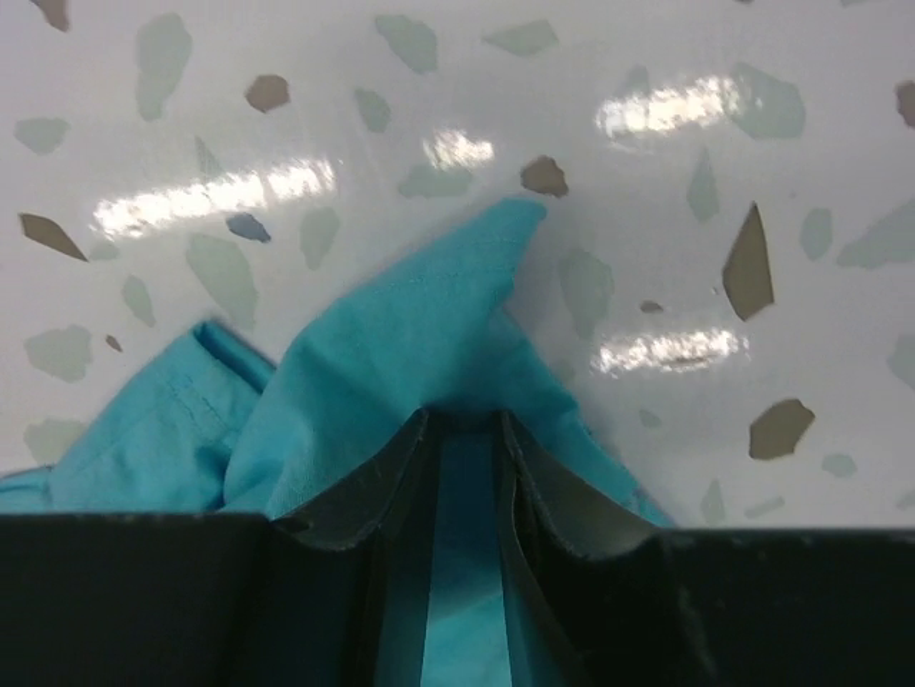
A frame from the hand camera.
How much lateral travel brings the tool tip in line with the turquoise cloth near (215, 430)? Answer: Left: 69mm
